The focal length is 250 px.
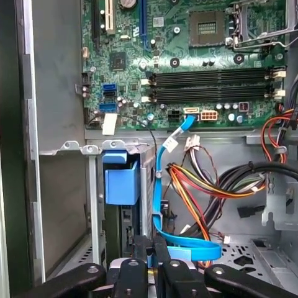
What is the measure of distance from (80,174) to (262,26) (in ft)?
0.929

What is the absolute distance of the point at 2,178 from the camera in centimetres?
17.2

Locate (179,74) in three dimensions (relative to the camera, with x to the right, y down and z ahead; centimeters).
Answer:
(3.6, -9.0, 30.0)

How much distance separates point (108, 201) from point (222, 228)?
0.207m

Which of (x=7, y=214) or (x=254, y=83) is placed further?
(x=254, y=83)

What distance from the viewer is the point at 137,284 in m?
0.093

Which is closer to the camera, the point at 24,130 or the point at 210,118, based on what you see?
the point at 24,130

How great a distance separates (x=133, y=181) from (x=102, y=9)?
0.795 ft

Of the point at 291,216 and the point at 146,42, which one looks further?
the point at 146,42

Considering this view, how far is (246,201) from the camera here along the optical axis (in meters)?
0.322

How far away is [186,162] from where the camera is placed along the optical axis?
0.319 meters

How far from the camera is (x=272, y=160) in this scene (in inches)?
11.43

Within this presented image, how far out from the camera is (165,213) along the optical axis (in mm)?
293

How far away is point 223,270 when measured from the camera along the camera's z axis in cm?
10.7

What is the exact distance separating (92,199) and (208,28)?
0.796ft

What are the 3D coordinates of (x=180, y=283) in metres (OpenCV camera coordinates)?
(0.012, 0.052, 0.094)

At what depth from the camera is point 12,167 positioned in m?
0.170

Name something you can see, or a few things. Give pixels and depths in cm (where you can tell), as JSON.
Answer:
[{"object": "blue cable", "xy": [157, 197]}, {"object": "motherboard", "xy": [182, 56], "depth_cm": 30.4}, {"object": "disk", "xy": [121, 187], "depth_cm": 17.9}]
